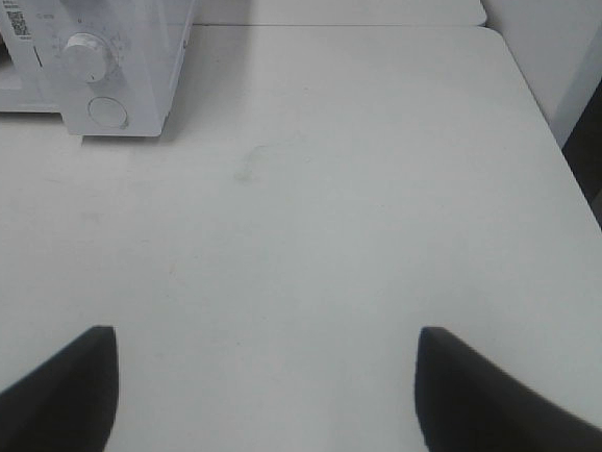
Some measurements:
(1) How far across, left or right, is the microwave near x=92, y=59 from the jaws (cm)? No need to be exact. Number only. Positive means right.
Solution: -14
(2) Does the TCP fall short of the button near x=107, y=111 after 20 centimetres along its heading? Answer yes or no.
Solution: Yes
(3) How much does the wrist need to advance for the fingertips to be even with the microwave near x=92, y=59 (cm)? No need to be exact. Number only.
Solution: 36
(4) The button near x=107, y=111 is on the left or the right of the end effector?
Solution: left
